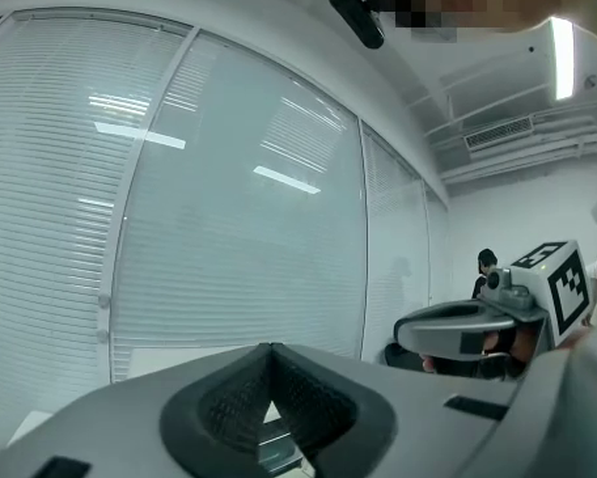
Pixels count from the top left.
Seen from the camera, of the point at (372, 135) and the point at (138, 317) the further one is the point at (372, 135).
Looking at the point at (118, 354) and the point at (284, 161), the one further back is the point at (284, 161).
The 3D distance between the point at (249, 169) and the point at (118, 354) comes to 72.0cm.
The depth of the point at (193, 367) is 6.8cm.
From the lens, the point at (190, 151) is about 55.0cm away.
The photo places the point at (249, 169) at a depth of 67.8cm.
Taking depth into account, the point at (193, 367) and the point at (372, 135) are 161.2cm apart.
